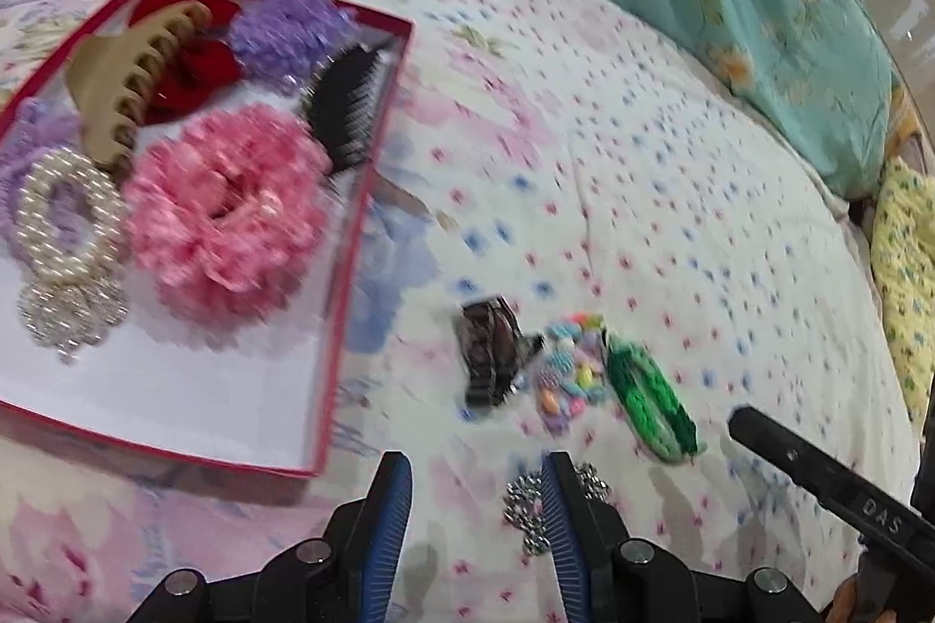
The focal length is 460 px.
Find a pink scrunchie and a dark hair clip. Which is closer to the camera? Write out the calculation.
Pink scrunchie: at (229, 218), depth ≈ 14.4 cm
Dark hair clip: at (491, 355), depth ≈ 20.4 cm
Comparison: 14.4 < 20.4
Closer to the camera: pink scrunchie
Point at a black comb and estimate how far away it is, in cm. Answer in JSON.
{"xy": [351, 104], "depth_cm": 20.4}
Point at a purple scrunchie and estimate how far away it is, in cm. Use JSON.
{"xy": [287, 29], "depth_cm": 20.0}
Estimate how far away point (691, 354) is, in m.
0.272
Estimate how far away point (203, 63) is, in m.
0.182
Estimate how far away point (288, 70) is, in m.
0.209
